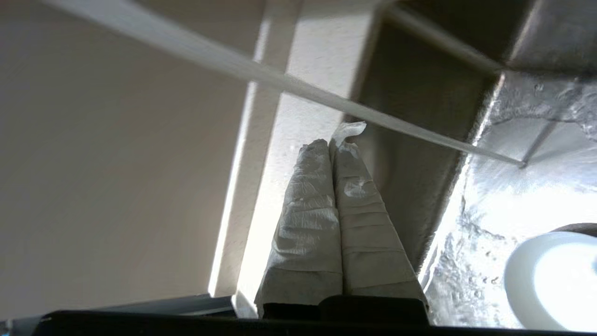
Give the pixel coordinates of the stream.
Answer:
(325, 100)

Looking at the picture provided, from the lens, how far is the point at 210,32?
0.378 m

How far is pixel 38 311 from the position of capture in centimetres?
38.7

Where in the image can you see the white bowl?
(555,279)
